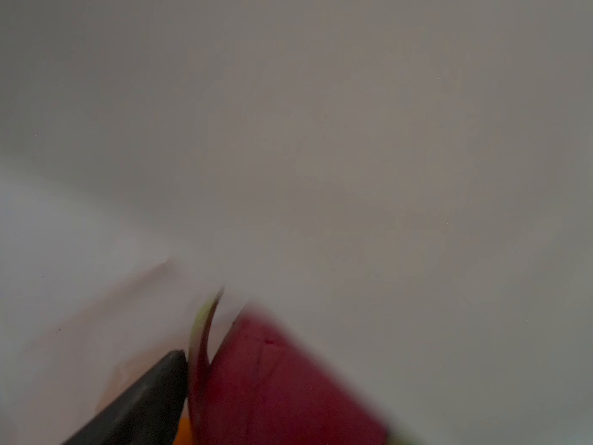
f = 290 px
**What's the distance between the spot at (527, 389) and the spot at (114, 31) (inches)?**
11.0

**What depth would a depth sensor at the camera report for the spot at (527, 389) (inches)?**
5.9

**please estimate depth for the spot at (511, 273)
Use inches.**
5.8

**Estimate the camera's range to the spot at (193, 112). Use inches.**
5.8

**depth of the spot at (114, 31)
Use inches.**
5.8

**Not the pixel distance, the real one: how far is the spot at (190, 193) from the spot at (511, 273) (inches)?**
6.9

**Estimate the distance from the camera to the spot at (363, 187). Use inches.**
5.8

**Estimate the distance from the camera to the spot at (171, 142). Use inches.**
5.9

